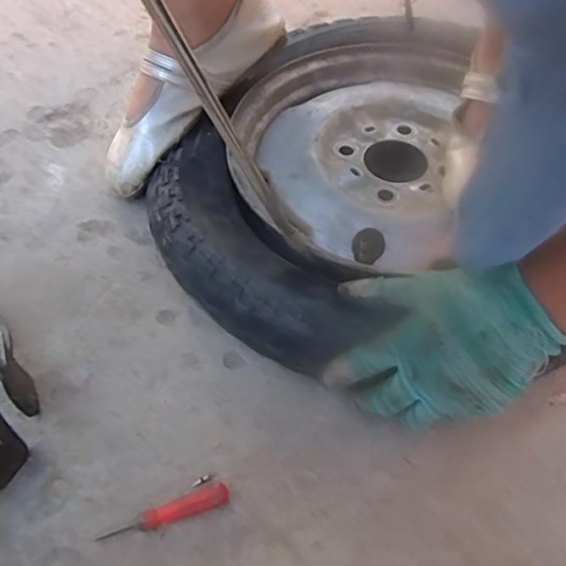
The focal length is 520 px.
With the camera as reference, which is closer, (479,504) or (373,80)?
(479,504)

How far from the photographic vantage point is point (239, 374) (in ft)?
1.430

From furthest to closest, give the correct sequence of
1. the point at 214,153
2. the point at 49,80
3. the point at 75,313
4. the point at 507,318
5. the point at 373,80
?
the point at 49,80 → the point at 373,80 → the point at 214,153 → the point at 75,313 → the point at 507,318

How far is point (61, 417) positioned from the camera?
0.407m

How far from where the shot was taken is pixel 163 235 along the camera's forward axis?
0.451 meters

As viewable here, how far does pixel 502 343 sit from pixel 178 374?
251 millimetres

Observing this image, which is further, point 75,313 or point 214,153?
point 214,153

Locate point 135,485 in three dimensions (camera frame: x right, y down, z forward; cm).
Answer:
(-10.7, 14.8, 38.1)

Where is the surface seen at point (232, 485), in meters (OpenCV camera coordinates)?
(-0.037, 0.147, 0.380)

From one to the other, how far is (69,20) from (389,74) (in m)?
0.491

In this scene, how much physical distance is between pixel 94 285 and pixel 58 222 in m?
0.096

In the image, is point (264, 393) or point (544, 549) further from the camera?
point (264, 393)

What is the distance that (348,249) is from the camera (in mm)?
446

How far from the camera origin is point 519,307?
33.0cm

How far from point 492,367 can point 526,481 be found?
114 millimetres

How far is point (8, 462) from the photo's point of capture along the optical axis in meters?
0.374

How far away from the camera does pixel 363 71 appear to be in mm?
598

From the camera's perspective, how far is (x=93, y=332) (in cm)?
45.6

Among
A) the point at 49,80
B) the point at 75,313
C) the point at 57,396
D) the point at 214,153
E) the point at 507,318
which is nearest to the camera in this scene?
the point at 507,318

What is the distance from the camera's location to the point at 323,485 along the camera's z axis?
381 mm

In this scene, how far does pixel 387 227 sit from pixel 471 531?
9.48 inches

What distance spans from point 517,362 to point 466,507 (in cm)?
11.5

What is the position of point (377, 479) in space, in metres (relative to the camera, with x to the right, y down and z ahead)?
(0.070, 0.145, 0.385)
